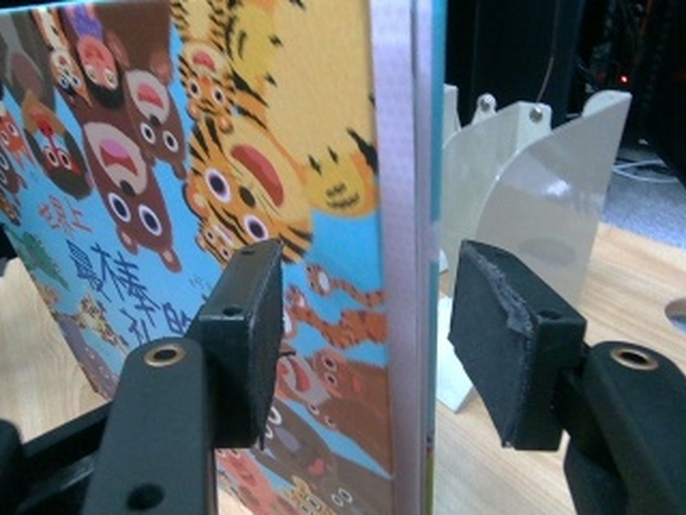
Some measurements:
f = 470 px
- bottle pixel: Not found
- real distance the spot at x=13, y=312 to the spot at x=43, y=352 (centimetres): 9.1
- viewer distance to the cover at x=189, y=162 (centimetres): 13.4
- the spot at x=155, y=241 vs the spot at x=198, y=372 closest: spot at x=198, y=372
